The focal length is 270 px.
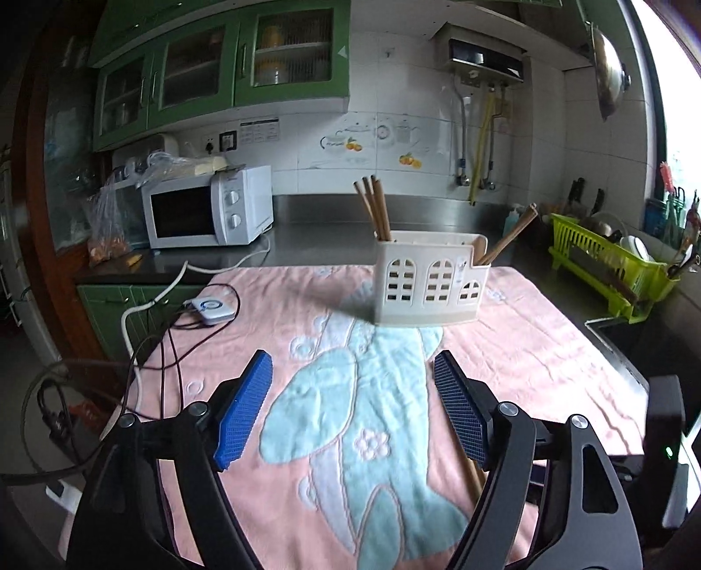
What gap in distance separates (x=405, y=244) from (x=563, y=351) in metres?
0.34

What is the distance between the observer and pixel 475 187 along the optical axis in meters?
1.09

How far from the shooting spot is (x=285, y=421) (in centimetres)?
26.9

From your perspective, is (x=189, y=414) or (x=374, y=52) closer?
(x=189, y=414)

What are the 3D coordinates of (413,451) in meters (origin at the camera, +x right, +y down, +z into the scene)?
(0.063, 0.175, 0.237)

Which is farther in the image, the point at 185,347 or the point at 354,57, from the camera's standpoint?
the point at 354,57

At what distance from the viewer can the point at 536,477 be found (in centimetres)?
14.8

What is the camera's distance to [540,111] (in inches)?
30.92

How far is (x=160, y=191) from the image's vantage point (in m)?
0.72

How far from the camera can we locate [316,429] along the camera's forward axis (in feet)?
0.86

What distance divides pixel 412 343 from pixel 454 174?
3.180 ft

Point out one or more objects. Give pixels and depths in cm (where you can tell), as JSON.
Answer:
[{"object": "green dish rack", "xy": [609, 272]}, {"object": "white microwave", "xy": [206, 211], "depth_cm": 75.9}, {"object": "pink towel", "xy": [539, 351], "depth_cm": 36.2}, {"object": "white utensil holder", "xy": [432, 281], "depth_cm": 40.6}]

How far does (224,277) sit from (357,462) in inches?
20.22

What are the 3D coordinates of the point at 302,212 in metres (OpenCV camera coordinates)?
(-0.219, -0.305, 1.126)

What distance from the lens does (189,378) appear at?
30.7 centimetres

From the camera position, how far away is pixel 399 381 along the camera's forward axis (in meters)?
0.33

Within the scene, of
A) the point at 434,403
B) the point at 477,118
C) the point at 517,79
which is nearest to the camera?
the point at 434,403

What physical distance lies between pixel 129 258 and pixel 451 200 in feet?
4.35
